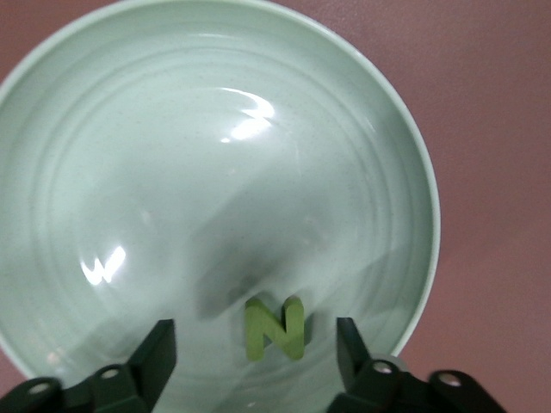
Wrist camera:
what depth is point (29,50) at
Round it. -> 15 centimetres
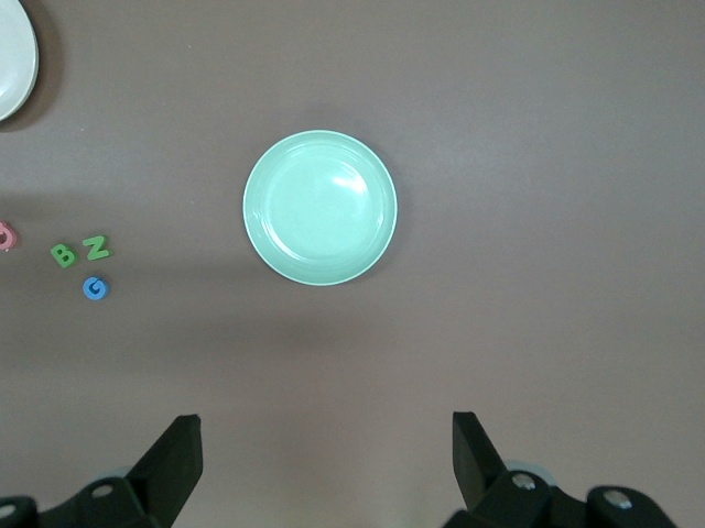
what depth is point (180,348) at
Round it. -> 61 centimetres
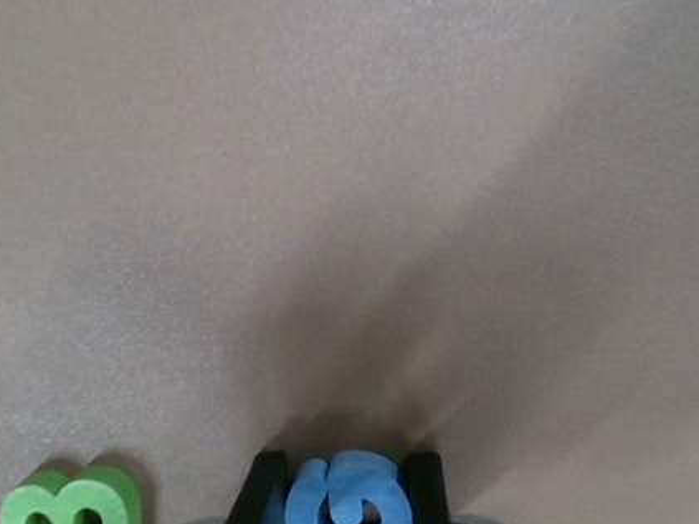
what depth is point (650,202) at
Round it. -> 14 centimetres
